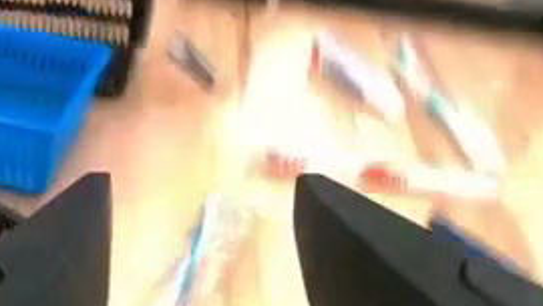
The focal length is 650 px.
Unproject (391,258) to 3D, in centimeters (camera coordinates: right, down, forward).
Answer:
(1.3, 1.2, 7.8)

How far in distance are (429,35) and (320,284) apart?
645mm

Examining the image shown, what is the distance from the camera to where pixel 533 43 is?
746mm

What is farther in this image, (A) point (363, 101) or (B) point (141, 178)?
(A) point (363, 101)

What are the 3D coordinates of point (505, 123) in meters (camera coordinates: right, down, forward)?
(0.186, -0.026, 0.572)

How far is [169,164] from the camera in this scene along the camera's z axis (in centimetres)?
42.8

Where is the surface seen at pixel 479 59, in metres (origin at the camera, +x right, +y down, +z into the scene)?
(0.199, -0.093, 0.680)

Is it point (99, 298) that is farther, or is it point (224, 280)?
point (224, 280)

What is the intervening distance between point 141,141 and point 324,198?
14.07 inches

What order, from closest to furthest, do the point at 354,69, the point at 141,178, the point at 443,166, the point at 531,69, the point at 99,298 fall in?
the point at 99,298, the point at 141,178, the point at 443,166, the point at 354,69, the point at 531,69

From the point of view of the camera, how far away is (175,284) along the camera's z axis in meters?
0.341

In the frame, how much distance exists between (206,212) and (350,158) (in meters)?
0.130

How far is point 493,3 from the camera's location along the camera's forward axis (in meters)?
0.767

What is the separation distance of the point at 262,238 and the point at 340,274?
0.980ft

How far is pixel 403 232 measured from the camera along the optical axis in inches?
3.35

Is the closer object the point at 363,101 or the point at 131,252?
the point at 131,252

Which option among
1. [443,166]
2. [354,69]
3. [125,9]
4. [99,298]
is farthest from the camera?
[354,69]

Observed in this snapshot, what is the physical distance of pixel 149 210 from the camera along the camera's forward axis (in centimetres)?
38.4

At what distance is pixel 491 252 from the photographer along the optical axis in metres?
0.425

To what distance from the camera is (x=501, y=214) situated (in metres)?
0.461

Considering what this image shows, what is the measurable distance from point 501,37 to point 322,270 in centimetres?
69.9

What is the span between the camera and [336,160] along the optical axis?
47.5 centimetres

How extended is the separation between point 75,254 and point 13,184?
321 mm
